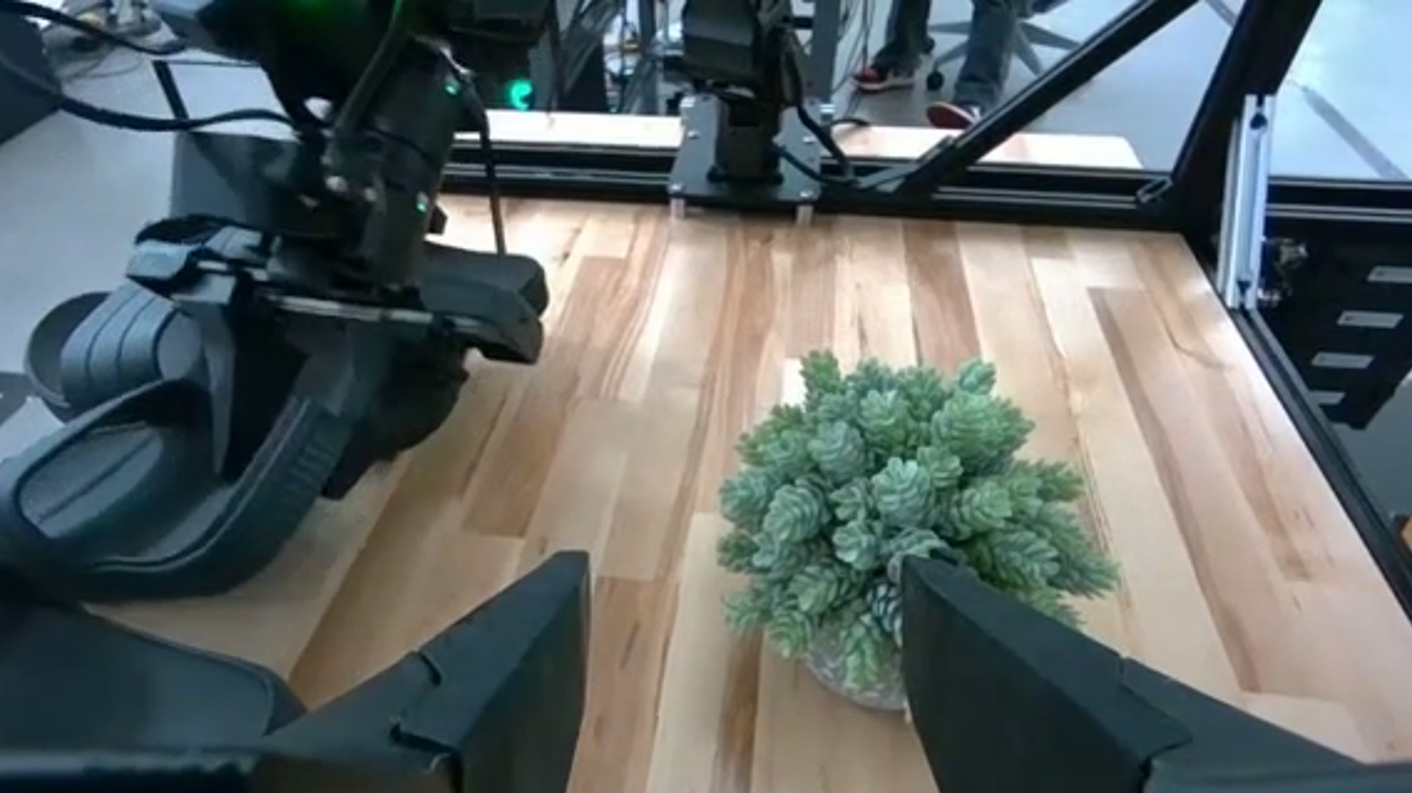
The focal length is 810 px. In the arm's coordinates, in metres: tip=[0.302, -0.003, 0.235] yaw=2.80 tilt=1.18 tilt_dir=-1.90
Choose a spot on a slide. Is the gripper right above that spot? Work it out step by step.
Slide: pixel (205, 473)
Where the gripper would land: below the image
Gap right in the image ≈ -0.244 m
Gap up in the image ≈ 0.206 m
Image right, in the arm's axes = (cos(yaw), sin(yaw)) = (cos(2.80), sin(2.80)) = (-0.942, 0.335)
Image up, in the arm's axes = (-sin(yaw), cos(yaw)) = (-0.335, -0.942)
Move = gap right × image right + gap up × image up = -0.244 × (-0.942, 0.335) + 0.206 × (-0.335, -0.942) = (0.161, -0.276) m
Goal = tip + move = (0.302, -0.003) + (0.161, -0.276) = (0.463, -0.279) m
Distance to move = √(0.161² + (-0.276)²) = 0.320 m
Lined up (within 0.02 m)? 0.320 ≥ 0.02, so no
